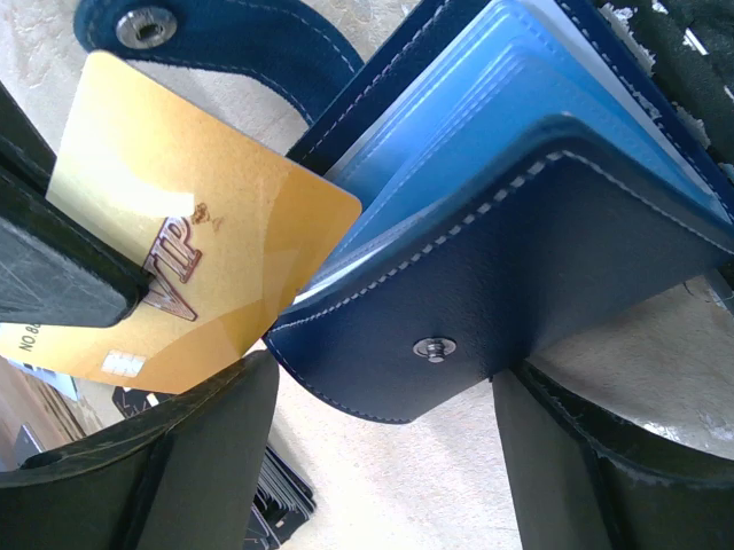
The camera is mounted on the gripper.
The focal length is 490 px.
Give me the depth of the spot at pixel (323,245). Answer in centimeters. 10.4
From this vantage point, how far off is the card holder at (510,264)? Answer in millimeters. 90
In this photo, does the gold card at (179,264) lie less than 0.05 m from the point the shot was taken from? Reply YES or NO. NO
